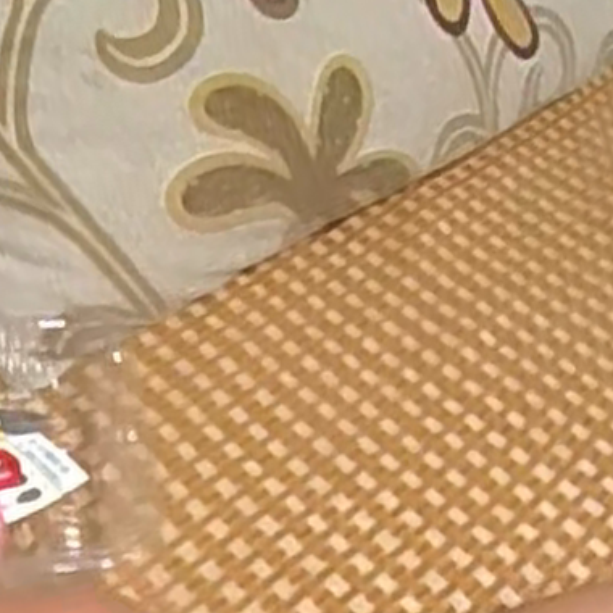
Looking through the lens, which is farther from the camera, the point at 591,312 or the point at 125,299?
the point at 591,312

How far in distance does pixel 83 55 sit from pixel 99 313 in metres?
0.142

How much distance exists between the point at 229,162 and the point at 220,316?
9.4 centimetres

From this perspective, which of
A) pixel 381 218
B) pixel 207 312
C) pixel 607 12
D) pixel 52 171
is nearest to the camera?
pixel 52 171

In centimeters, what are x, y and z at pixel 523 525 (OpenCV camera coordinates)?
(11.1, 11.1, 66.2)

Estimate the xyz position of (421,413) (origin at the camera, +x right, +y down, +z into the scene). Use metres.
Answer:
(0.064, 0.059, 0.709)

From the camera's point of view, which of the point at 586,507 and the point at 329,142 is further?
the point at 329,142

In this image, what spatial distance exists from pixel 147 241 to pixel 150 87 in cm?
8.5

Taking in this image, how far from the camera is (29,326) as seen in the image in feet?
2.244

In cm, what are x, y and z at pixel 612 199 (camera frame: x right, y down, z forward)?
(21.3, -7.6, 88.4)

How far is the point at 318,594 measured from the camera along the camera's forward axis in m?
0.617

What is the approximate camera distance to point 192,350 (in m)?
0.725

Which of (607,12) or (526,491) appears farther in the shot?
(607,12)

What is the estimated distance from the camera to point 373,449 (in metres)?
0.688

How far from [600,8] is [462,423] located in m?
0.392

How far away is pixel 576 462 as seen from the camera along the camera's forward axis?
69.5 cm

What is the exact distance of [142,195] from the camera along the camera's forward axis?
681 mm

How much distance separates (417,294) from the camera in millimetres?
783

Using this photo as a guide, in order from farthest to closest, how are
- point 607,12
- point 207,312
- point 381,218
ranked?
point 607,12 > point 381,218 > point 207,312

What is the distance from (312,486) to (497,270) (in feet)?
0.730

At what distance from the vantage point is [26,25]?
2.172 feet

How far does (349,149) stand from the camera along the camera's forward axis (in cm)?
76.2

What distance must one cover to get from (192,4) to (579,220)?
1.038ft
